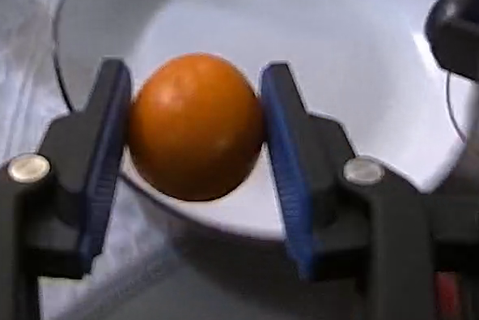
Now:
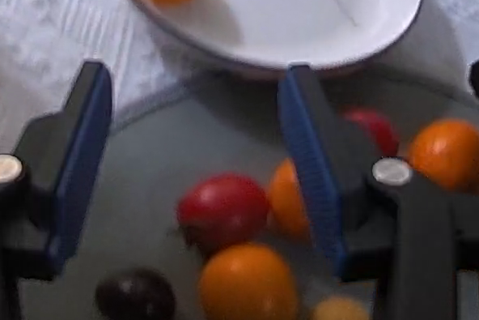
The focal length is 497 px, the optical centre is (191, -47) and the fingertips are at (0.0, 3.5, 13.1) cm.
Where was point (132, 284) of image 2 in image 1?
out of view
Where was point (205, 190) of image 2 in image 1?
out of view
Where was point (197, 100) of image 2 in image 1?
[193, 267]
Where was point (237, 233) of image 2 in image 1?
out of view
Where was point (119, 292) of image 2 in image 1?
out of view
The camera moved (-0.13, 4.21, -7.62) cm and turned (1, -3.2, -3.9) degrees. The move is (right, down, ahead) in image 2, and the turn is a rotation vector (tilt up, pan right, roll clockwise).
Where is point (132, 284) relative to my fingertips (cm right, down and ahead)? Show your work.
Match in image 1: out of view, so can't triangulate
Depth by eye ≈ 13.3 cm
Right of the camera ≈ -1.9 cm
Down from the camera ≈ 10.6 cm
From the fingertips = (right, down, depth) - fingertips = (-1.9, 10.6, 13.3) - (0.0, 3.5, 13.1) = (-1.9, 7.1, 0.2) cm
Between the fingers? no
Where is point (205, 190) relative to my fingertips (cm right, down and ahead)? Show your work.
Match in image 1: out of view, so can't triangulate
Depth by eye ≈ 16.1 cm
Right of the camera ≈ 0.5 cm
Down from the camera ≈ 8.3 cm
From the fingertips = (right, down, depth) - fingertips = (0.5, 8.3, 16.1) - (0.0, 3.5, 13.1) = (0.5, 4.8, 3.0) cm
Between the fingers? no
